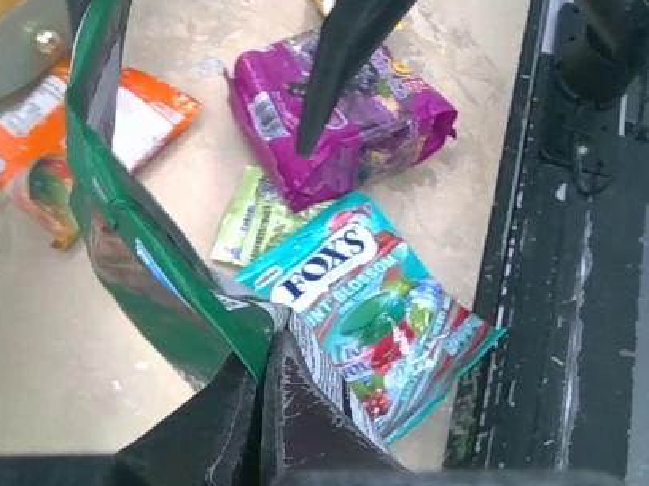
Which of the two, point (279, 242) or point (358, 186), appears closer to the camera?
point (279, 242)

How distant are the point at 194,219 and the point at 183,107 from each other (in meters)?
0.10

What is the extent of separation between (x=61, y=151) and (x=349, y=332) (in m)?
0.27

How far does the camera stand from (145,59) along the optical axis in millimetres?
564

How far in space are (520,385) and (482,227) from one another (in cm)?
13.5

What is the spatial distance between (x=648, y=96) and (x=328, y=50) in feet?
1.75

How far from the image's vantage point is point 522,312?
19.83 inches

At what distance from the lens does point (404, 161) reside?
524mm

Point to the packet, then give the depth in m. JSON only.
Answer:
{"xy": [126, 242], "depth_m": 0.134}

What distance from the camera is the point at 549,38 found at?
63.3cm

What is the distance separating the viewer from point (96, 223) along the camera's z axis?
14.1 cm

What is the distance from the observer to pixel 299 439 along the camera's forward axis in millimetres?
83

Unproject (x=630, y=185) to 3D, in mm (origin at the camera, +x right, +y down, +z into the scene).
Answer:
(275, -52, 562)

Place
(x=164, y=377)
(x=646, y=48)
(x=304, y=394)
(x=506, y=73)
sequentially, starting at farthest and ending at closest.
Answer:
(x=506, y=73)
(x=646, y=48)
(x=164, y=377)
(x=304, y=394)

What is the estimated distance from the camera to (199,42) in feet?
1.90

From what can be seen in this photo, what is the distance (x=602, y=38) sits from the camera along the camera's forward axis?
52.4cm

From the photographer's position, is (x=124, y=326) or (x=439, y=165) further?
(x=439, y=165)

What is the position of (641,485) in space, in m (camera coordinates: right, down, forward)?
(0.230, 0.176, 0.454)
